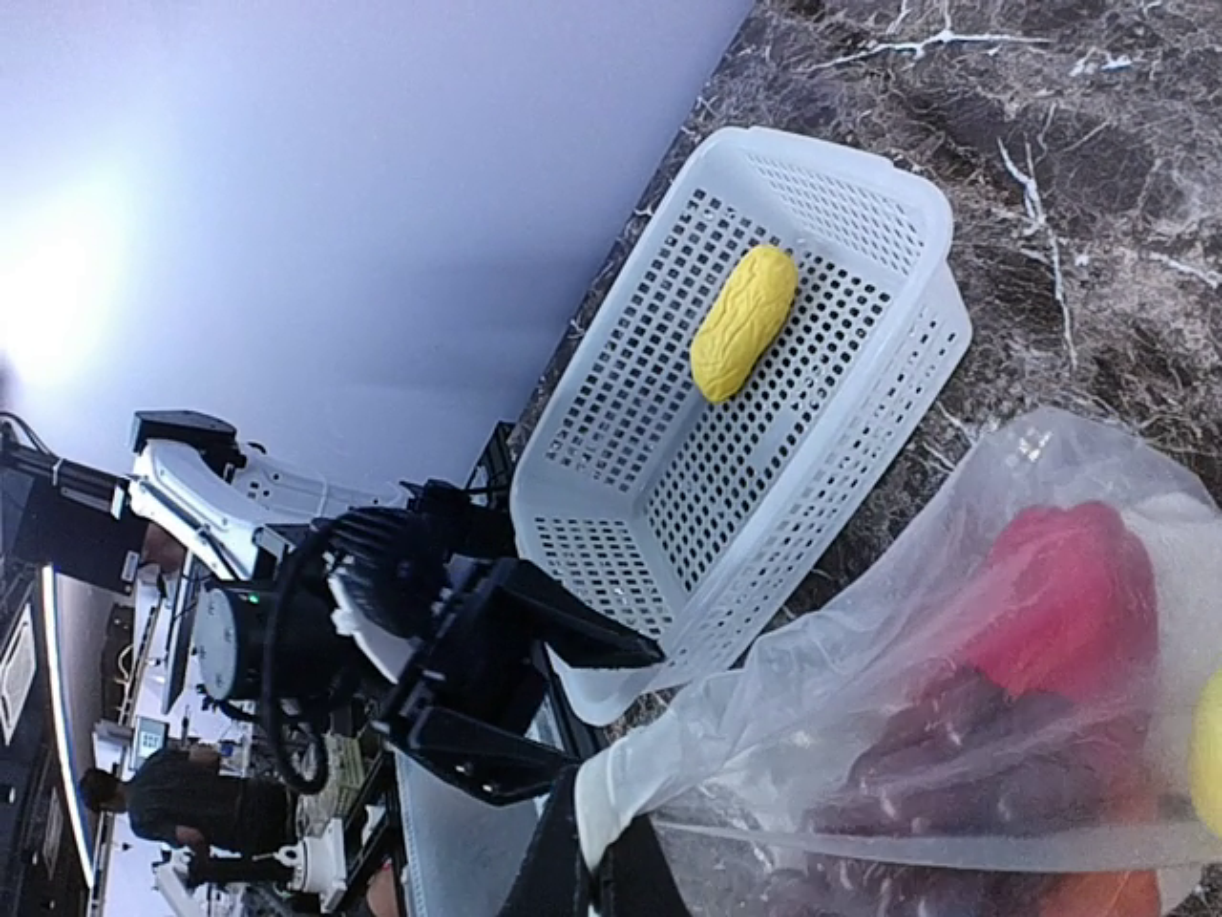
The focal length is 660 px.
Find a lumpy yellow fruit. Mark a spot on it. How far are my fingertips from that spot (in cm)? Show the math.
Where the fingertips would meet: at (595, 791), depth ≈ 9.4 cm
Lumpy yellow fruit: at (745, 319), depth ≈ 44.2 cm
Ahead = object depth - fingertip depth = 44.2 - 9.4 = 34.8 cm
Right of the fingertips ≈ 10.6 cm
Down from the fingertips ≈ -14.9 cm
Distance = sqrt(ahead^2 + right^2 + down^2) = sqrt(34.8^2 + 10.6^2 + (-14.9)^2) = 39.3 cm
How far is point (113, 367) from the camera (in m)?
0.701
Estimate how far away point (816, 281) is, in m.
0.443
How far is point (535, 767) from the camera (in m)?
0.255
